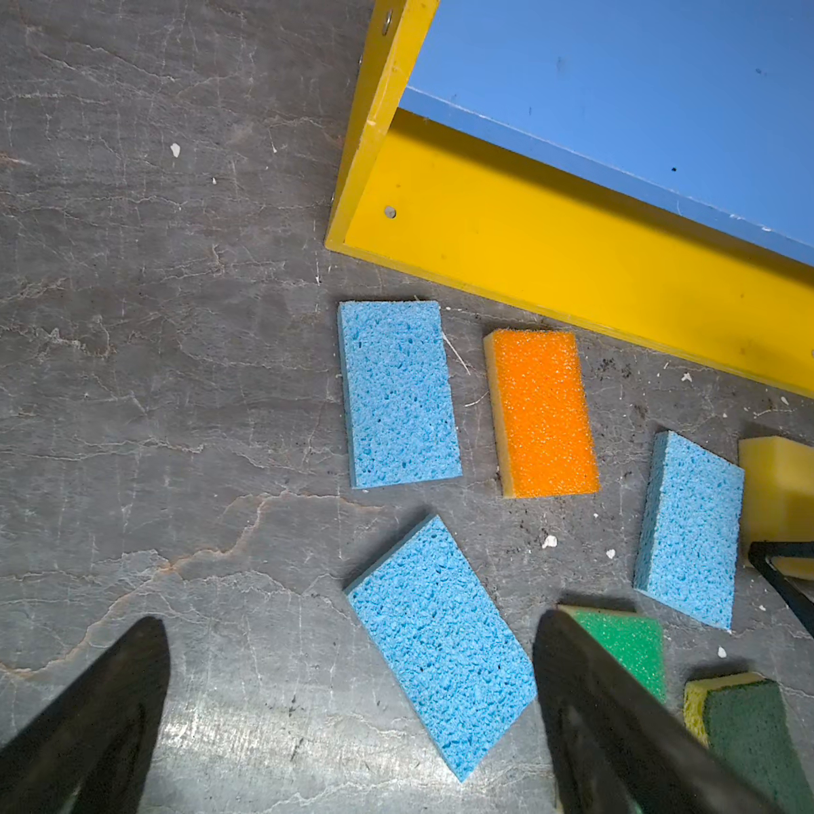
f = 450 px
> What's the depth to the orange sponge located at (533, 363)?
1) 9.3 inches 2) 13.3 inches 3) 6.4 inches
2
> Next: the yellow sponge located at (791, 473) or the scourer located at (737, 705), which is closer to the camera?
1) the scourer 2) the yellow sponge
1
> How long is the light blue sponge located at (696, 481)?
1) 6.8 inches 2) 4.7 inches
2
